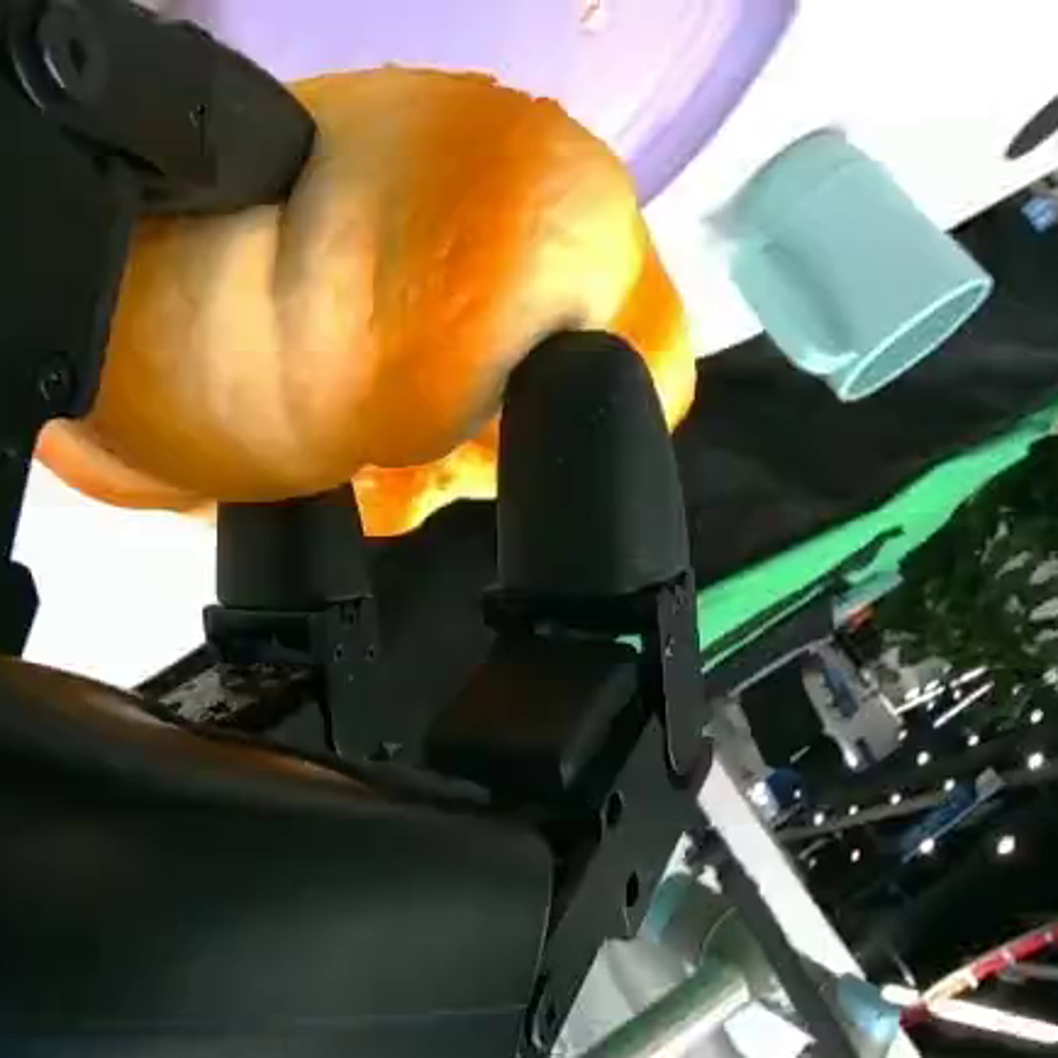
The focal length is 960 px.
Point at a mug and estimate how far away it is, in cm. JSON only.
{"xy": [856, 286], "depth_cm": 38.5}
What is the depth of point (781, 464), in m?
0.91
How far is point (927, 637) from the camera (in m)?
4.15
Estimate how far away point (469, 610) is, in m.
0.83
